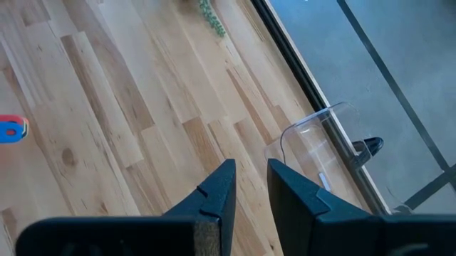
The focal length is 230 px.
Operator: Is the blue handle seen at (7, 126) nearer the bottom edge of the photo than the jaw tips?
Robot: no
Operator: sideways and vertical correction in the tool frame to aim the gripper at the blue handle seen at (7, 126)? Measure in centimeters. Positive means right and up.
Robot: [-33.4, -5.7]
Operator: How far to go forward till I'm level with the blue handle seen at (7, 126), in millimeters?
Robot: 212
